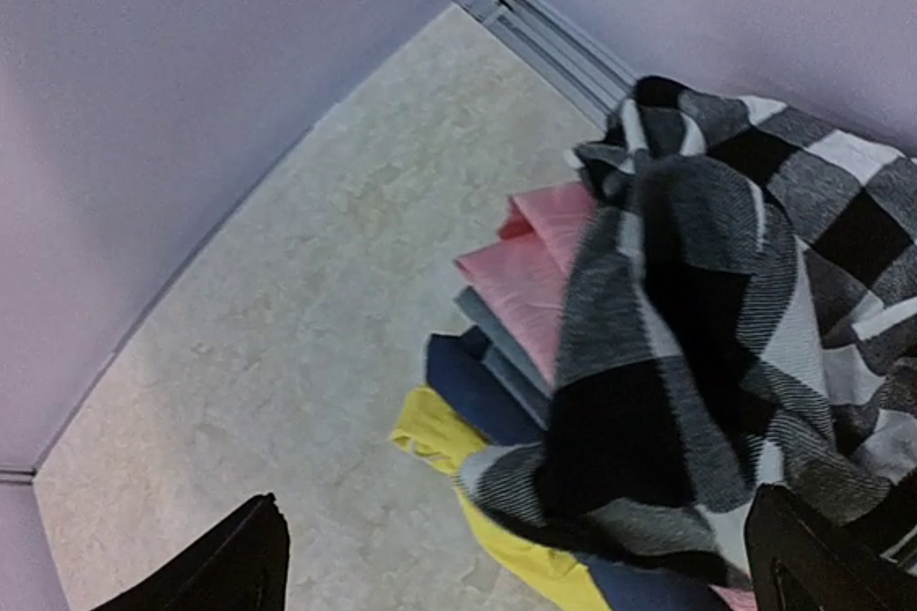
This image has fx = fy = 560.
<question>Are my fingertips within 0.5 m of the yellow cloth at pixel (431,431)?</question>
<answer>yes</answer>
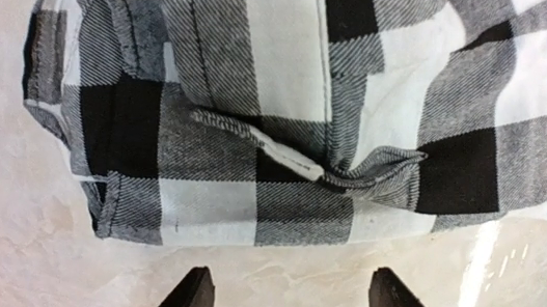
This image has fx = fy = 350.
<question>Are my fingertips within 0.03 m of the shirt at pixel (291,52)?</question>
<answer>no</answer>
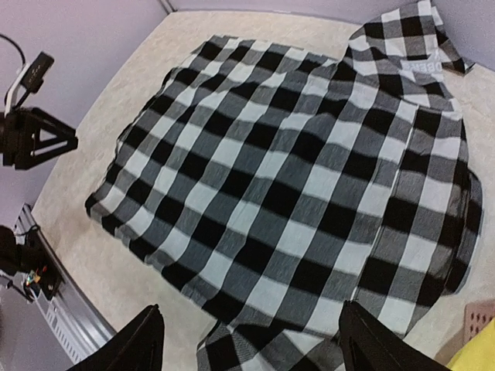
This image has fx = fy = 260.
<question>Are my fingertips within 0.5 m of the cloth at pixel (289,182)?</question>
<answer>yes</answer>
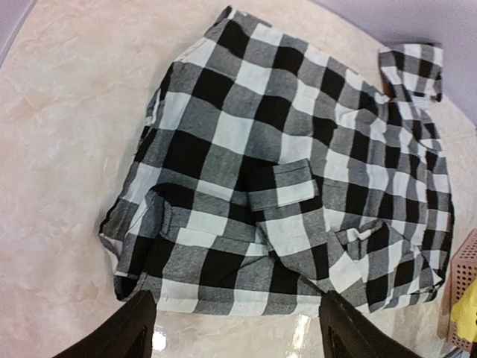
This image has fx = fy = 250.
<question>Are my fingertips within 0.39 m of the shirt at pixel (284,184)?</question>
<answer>yes</answer>
